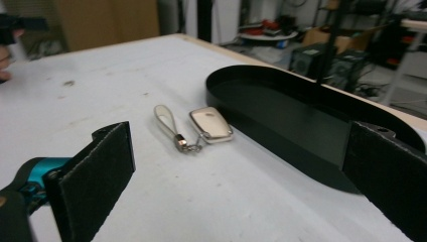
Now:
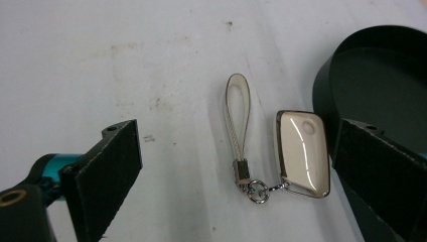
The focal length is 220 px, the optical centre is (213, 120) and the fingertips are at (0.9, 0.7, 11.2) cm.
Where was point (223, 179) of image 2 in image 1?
[172, 154]
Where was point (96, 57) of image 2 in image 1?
[60, 131]
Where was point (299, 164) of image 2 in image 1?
[211, 128]
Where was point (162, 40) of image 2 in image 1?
[106, 111]
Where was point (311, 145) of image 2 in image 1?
[215, 120]
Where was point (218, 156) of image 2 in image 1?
[164, 145]
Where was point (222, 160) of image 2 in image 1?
[167, 146]
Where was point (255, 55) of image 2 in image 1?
[167, 101]
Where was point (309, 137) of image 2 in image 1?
[212, 117]
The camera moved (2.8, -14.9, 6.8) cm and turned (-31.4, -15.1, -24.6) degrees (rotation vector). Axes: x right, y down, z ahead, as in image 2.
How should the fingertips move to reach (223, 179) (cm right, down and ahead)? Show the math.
Match in image 1: (172, 154)
Lens distortion: small
With the camera's turn undone = (172, 154) rotated by (31.4, 15.1, 24.6) degrees = (246, 23)
Parallax in y = 23 - 179 = -156 px
Pixels from centre = 23 - 120 = -97 px
Depth = (focal length * move down - pixels from centre * move ahead) / parallax = (220 * (-14.9) - (-97) * 6.8) / (-156) = (-3278 - (-659.6)) / (-156) = -2618.4 / (-156) = 16.8 cm
Right of the camera = (x - centre x) * depth / focal length = (223 - 213) * 16.8 / 220 = 0.8 cm
Down from the camera = (y - centre y) * depth / focal length = (179 - 120) * 16.8 / 220 = 4.5 cm
From the fingertips = (right, down, depth) - fingertips = (0.8, 4.5, 16.8) - (0.9, 0.7, 11.2) = (-0.1, 3.8, 5.6) cm
Between the fingers? no
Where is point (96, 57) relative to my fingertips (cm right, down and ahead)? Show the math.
Match in image 1: (60, 131)
Lens distortion: small
With the camera's turn undone = (60, 131) rotated by (31.4, 15.1, 24.6) degrees = (149, -50)
Parallax in y = -50 - 57 = -107 px
Pixels from centre = -50 - 120 = -170 px
Depth = (focal length * move down - pixels from centre * move ahead) / parallax = (220 * (-14.9) - (-170) * 6.8) / (-107) = (-3278 - (-1156)) / (-107) = -2122 / (-107) = 19.8 cm
Right of the camera = (x - centre x) * depth / focal length = (96 - 213) * 19.8 / 220 = -10.5 cm
Down from the camera = (y - centre y) * depth / focal length = (57 - 120) * 19.8 / 220 = -5.7 cm
From the fingertips = (right, down, depth) - fingertips = (-10.5, -5.7, 19.8) - (0.9, 0.7, 11.2) = (-11.4, -6.4, 8.6) cm
Between the fingers? no
